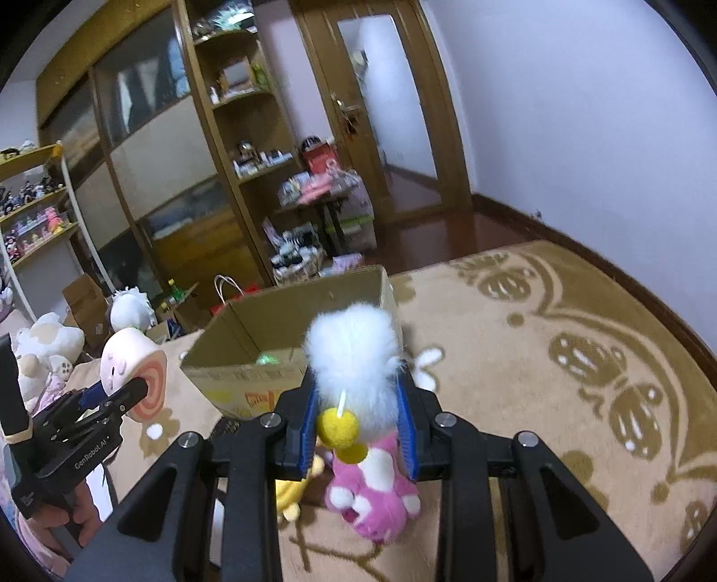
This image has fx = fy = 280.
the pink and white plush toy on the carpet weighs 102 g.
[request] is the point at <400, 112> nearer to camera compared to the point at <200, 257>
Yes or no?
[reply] No.
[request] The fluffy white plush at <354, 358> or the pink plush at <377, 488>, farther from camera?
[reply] pink plush
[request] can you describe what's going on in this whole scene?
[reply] a gripper is holding a fluffy white toy with yellow parts above a patterned beige carpet, with an open cardboard box and more soft toys nearby. on the left, a hand holds another gripper that has a round pink and white toy. behind them are shelves full of small items, a tall cabinet and a wooden door with a glass panel.
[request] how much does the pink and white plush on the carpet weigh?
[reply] 102 g
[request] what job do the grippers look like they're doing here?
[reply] sorting soft toys, probably into the box
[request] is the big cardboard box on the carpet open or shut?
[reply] open at the top
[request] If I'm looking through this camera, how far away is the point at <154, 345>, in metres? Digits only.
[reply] 0.192
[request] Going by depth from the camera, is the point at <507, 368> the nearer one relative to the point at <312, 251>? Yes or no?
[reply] Yes.
